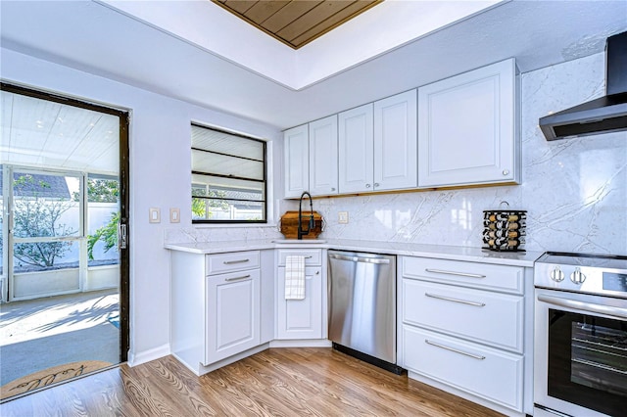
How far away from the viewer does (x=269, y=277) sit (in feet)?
8.52

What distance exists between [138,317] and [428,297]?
7.17ft

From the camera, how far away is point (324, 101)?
8.54ft

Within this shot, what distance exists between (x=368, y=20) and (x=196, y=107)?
1.67 meters

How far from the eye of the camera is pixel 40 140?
201 centimetres

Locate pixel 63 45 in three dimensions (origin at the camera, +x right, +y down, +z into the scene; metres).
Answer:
(-1.49, -0.97, 1.78)

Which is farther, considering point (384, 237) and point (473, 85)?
point (384, 237)

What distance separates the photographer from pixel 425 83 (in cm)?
226

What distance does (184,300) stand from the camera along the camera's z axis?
235 cm

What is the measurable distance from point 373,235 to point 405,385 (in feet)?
4.24

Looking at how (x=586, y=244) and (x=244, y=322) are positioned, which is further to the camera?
(x=244, y=322)

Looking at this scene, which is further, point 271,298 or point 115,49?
point 271,298

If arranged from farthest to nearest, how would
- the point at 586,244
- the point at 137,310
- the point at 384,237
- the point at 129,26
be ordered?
the point at 384,237 → the point at 137,310 → the point at 586,244 → the point at 129,26

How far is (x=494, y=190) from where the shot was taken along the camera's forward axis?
7.33 feet

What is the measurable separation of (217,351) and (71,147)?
180 centimetres

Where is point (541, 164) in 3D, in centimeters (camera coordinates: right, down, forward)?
(155, -30, 205)

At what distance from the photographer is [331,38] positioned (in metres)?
2.09

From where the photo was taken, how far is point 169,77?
2.17m

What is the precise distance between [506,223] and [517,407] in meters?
1.09

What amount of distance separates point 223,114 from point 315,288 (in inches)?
74.1

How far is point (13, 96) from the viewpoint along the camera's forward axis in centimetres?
192

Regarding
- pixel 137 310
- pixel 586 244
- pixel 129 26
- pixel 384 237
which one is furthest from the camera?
pixel 384 237

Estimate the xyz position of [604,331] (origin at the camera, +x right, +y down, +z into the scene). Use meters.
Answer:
(1.35, 0.57, 1.39)
